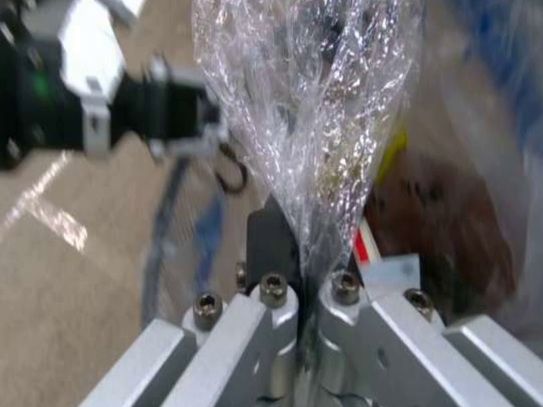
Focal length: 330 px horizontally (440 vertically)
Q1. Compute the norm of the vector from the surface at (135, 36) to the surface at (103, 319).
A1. 88.9 cm

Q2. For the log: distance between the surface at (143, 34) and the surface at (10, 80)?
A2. 120.6 cm

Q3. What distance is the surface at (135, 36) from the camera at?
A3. 122.6 cm

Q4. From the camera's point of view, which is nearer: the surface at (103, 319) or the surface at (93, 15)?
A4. The surface at (93, 15)

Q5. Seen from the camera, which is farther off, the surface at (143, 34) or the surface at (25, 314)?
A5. The surface at (143, 34)

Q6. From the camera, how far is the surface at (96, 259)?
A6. 71.9 cm

